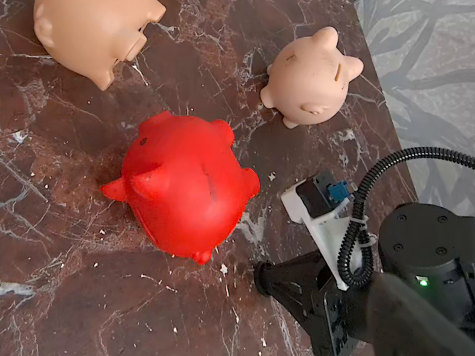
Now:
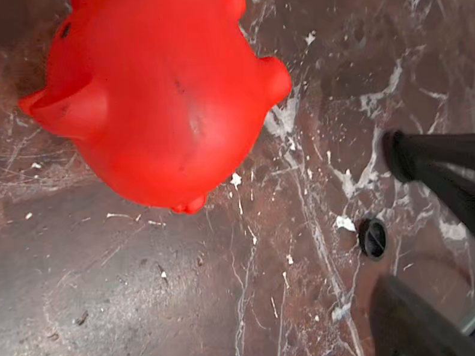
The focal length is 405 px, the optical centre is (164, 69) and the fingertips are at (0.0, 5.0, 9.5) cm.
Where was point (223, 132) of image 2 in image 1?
[226, 203]
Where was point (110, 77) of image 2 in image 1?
[169, 164]
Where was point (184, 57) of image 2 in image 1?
[207, 159]
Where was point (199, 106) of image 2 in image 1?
[214, 185]
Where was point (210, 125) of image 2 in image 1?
[219, 197]
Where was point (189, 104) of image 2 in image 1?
[210, 182]
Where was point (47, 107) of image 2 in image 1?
[135, 177]
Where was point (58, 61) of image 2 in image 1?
[137, 156]
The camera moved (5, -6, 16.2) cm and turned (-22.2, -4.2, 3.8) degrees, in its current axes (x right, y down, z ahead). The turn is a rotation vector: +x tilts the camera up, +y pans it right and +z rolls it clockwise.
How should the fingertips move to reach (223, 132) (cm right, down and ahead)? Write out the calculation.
Same point in image 1: (226, 203)
Lens distortion: small, but non-square pixels can throw off triangulation
Estimated depth ~ 17.5 cm
Right of the camera = (x - centre x) * depth / focal length = (223 - 164) * 17.5 / 405 = 2.5 cm
Down from the camera = (y - centre y) * depth / focal length = (132 - 69) * 17.5 / 405 = 2.7 cm
From the fingertips = (right, down, depth) - fingertips = (2.5, 2.7, 17.5) - (0.0, 5.0, 9.5) = (2.5, -2.3, 8.0) cm
If I closed now, would that point be between the fingertips? no
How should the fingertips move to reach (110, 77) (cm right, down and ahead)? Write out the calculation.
Same point in image 1: (169, 164)
Lens distortion: small
Without the rotation = (169, 164) rotated by (22.2, 4.2, -3.8) degrees = (200, 3)
Disparity in x = 200 - 110 = 90 px
Pixels from centre = 200 - 164 = 36 px
Depth = (focal length * move right - pixels from centre * move ahead) / disparity = (405 * 5 - 36 * 16.2) / 90 = (2025 - 583.2) / 90 = 1441.8 / 90 = 16.0 cm
Right of the camera = (x - centre x) * depth / focal length = (110 - 164) * 16.0 / 405 = -2.1 cm
Down from the camera = (y - centre y) * depth / focal length = (77 - 69) * 16.0 / 405 = 0.3 cm
From the fingertips = (right, down, depth) - fingertips = (-2.1, 0.3, 16.0) - (0.0, 5.0, 9.5) = (-2.1, -4.7, 6.5) cm
If I closed now, would that point be between the fingertips? no
